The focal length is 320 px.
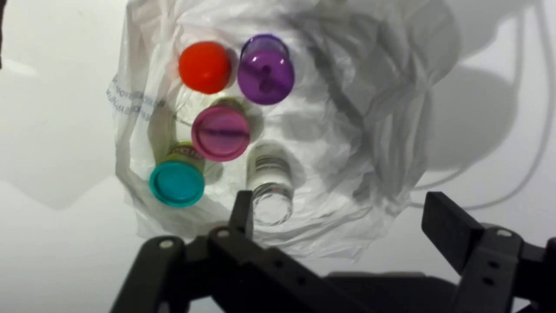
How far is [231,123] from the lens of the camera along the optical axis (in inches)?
10.83

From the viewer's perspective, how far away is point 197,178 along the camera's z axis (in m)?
0.300

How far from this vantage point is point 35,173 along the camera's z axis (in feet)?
1.187

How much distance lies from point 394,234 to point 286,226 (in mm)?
147

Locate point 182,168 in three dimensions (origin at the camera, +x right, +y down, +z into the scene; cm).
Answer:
(-8.9, 1.0, 29.4)

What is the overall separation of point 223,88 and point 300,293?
9.08 inches

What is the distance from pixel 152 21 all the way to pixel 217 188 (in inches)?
7.04

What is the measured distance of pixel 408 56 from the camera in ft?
0.823

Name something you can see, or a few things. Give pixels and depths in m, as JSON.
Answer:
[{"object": "bag", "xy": [388, 134], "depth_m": 0.307}]

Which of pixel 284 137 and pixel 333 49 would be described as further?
pixel 284 137

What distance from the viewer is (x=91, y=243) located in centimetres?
42.6

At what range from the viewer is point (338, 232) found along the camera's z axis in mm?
384

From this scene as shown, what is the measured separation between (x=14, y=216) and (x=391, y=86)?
1.515 ft

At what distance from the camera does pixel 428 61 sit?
0.242m

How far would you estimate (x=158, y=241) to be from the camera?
10.7 cm

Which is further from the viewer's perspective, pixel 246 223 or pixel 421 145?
pixel 421 145

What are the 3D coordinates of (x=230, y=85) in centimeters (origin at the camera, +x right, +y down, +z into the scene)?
(-4.5, -6.9, 30.1)

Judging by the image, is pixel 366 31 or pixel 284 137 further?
pixel 284 137
